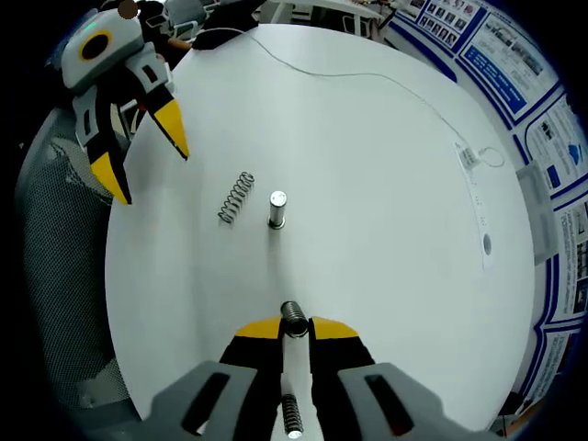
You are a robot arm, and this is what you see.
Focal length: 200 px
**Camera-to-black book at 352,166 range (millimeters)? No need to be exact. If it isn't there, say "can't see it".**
can't see it

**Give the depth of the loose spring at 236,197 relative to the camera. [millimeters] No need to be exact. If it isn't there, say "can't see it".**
Relative to the camera, the loose spring at 236,197 sits at a depth of 181 mm.

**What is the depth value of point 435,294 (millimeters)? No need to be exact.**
The camera is separated from point 435,294 by 191 mm.

